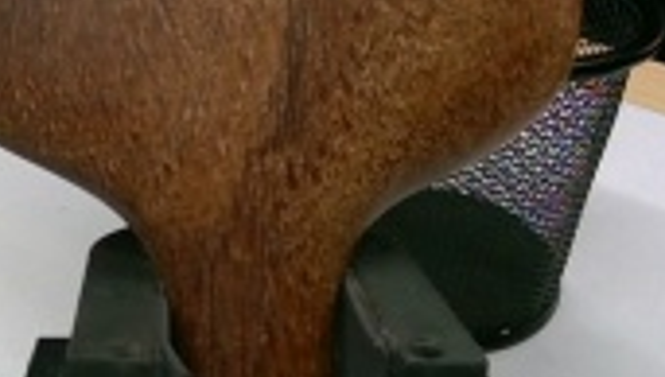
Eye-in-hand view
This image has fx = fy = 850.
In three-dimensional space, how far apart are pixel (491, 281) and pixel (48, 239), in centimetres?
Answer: 15.2 centimetres
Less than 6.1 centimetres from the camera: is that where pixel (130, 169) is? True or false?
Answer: false
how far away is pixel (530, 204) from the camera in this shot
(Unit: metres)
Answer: 0.241 metres
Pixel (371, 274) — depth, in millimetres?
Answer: 87 millimetres
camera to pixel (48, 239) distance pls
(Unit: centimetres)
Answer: 29.3 centimetres
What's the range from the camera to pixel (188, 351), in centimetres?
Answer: 8.1 centimetres
